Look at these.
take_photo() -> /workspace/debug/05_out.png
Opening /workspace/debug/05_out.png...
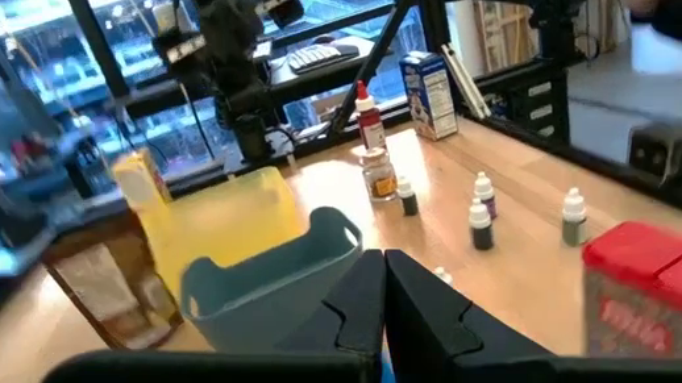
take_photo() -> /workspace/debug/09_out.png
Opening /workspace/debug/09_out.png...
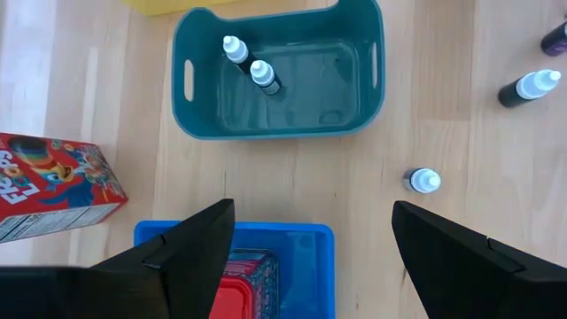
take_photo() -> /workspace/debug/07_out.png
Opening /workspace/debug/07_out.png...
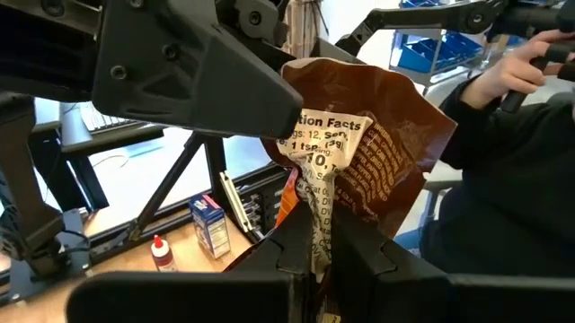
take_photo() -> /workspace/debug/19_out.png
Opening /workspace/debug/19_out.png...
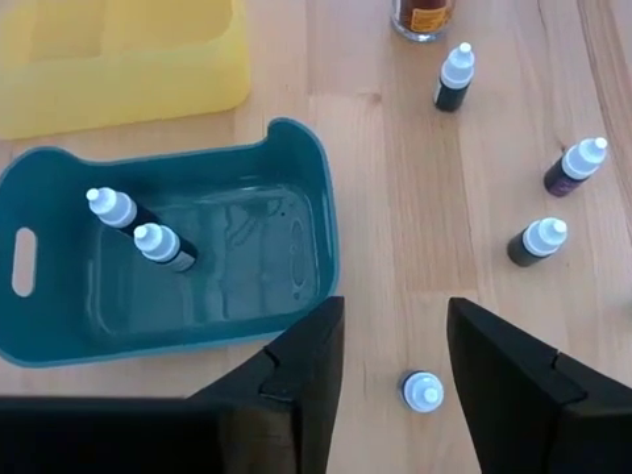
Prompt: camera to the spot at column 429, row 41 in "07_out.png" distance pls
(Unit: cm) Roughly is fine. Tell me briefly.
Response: 381 cm or so.

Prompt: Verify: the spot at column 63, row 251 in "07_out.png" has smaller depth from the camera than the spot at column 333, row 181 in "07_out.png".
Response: nope

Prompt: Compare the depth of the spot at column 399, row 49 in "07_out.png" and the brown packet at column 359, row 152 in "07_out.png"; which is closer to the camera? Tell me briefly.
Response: The closer one is the brown packet at column 359, row 152 in "07_out.png".

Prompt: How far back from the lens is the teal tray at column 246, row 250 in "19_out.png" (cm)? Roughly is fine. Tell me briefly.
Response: Close to 25 cm.

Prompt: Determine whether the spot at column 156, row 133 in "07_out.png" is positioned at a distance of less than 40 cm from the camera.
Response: nope

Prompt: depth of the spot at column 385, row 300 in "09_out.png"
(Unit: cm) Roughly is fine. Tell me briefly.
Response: Maybe 24 cm.

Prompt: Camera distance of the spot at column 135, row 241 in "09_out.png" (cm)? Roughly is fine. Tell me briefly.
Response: About 22 cm from the camera.

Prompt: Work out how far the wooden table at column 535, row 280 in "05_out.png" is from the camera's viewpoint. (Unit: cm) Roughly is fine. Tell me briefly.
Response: I'd estimate 34 cm.

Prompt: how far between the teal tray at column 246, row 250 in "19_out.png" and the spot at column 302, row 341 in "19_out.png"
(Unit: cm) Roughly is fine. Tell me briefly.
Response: I'd say 18 cm.

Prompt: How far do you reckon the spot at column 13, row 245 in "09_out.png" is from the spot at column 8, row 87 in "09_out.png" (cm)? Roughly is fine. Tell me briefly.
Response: My estimate is 18 cm.

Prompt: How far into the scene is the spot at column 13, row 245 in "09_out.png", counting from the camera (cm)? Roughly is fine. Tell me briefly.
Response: 31 cm.

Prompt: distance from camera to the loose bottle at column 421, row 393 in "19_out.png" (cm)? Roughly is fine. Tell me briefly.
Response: Maybe 18 cm.

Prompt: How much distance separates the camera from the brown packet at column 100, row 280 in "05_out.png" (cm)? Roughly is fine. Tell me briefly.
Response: Roughly 36 cm from the viewpoint.

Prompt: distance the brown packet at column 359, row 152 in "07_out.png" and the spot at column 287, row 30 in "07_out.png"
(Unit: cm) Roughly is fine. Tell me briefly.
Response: It's about 11 cm.

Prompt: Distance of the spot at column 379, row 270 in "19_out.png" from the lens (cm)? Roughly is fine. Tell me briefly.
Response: It's about 24 cm away.

